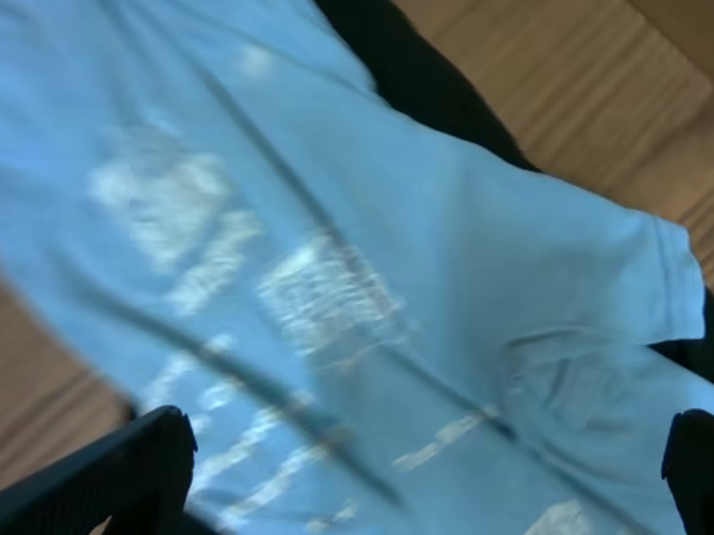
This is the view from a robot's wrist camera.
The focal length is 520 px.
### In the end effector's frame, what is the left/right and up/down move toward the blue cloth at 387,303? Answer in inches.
0.8 inches to the left; 1.9 inches down.

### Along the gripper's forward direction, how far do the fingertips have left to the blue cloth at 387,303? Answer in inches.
About 5.1 inches.

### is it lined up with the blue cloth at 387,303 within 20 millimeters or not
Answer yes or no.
No.

